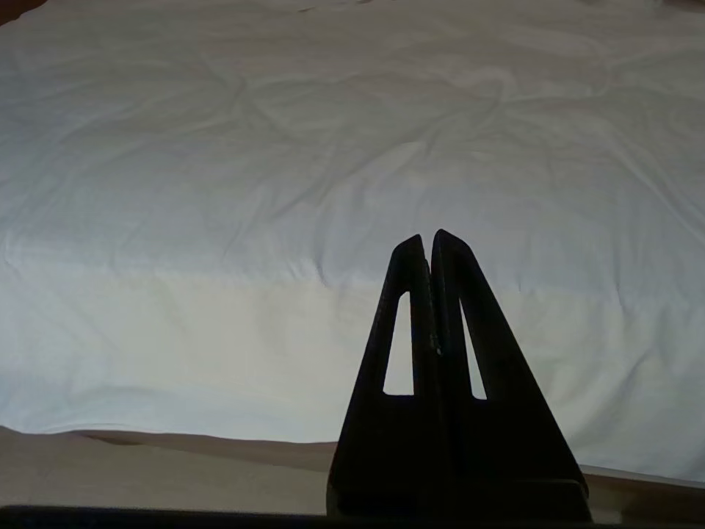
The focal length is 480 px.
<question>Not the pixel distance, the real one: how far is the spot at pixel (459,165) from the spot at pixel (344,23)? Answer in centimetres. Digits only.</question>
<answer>44</answer>
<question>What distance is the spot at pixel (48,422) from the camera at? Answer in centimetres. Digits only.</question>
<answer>58</answer>
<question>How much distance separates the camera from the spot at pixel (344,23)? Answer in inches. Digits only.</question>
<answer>29</answer>
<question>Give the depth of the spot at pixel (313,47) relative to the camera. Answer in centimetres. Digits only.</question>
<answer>67</answer>
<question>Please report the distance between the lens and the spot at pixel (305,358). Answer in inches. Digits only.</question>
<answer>17</answer>
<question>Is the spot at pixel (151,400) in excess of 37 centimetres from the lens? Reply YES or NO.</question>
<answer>YES</answer>
